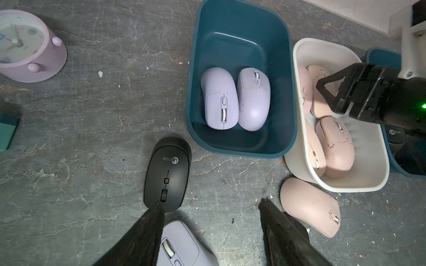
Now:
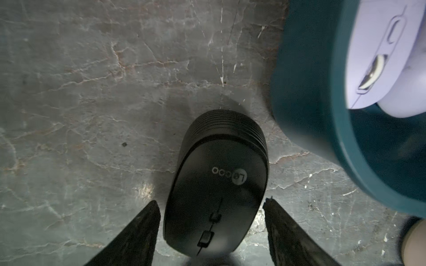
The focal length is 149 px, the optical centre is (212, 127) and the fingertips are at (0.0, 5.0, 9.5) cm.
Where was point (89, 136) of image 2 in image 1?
[106, 158]
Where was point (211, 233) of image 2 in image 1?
[166, 190]
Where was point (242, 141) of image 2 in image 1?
[175, 146]
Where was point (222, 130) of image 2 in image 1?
[167, 143]
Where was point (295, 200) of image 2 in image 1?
[214, 179]
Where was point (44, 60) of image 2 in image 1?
[89, 126]
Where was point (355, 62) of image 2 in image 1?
[215, 112]
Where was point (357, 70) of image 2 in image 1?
[216, 115]
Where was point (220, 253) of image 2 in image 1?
[173, 206]
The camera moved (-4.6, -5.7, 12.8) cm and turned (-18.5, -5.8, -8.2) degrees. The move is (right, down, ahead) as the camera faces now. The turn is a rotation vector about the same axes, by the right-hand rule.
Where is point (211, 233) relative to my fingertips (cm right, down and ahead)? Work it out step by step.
In image 1: (166, 190)
Lens distortion: small
Without the rotation = (166, 190) rotated by (18.5, 5.8, 8.2) degrees = (180, 132)
Disparity in y = 132 - 233 = -101 px
Pixels from centre = 132 - 127 = 5 px
Depth = (focal length · move down - pixels from centre · move ahead) / disparity = (149 · (-5.7) - 5 · 12.8) / (-101) = (-849.3 - 64) / (-101) = -913.3 / (-101) = 9.0 cm
Right of the camera ≈ -0.1 cm
Down from the camera ≈ 6.0 cm
From the fingertips = (right, down, depth) - fingertips = (-0.1, 6.0, 9.0) - (0.0, 5.0, 9.5) = (-0.1, 1.0, -0.5) cm
Between the fingers? yes
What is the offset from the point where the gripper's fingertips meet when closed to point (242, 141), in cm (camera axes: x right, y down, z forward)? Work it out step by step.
In image 1: (175, 146)
Lens distortion: small
Without the rotation = (175, 146) rotated by (18.5, 5.8, 8.2) degrees = (191, 93)
Disparity in x = 191 - 242 = -51 px
Pixels from centre = 191 - 212 = -21 px
Depth = (focal length · move right - pixels from centre · move ahead) / disparity = (149 · (-4.6) - (-21) · 12.8) / (-51) = (-685.4 - (-268.8)) / (-51) = -416.6 / (-51) = 8.2 cm
Right of the camera = (x - centre x) · depth / focal length = (242 - 212) · 8.2 / 149 = 1.7 cm
Down from the camera = (y - centre y) · depth / focal length = (141 - 127) · 8.2 / 149 = 0.8 cm
From the fingertips = (right, down, depth) - fingertips = (1.7, 0.8, 8.2) - (0.0, 5.0, 9.5) = (1.7, -4.2, -1.3) cm
Between the fingers? no
